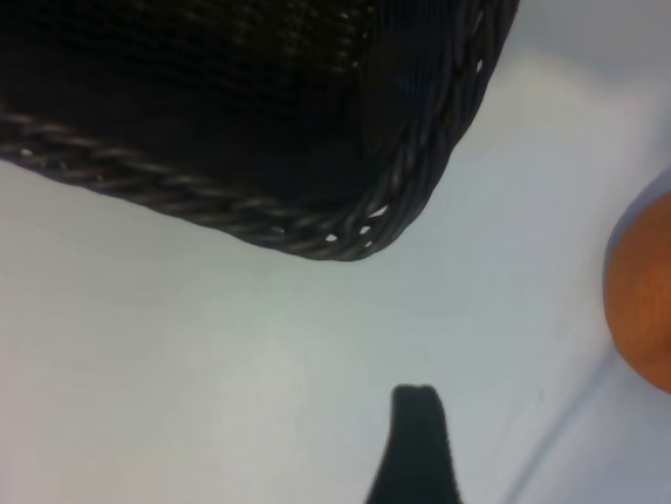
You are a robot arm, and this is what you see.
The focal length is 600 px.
### How much distance separates the camera from the spot at pixel (108, 318) in m?
0.266 m

### How much distance separates the camera from the spot at pixel (604, 265) in m?
0.258 m

### How much distance separates the camera from the spot at pixel (73, 463) in m?
0.271 m

### How much distance separates the camera from the spot at pixel (110, 368) in m?
0.267 m

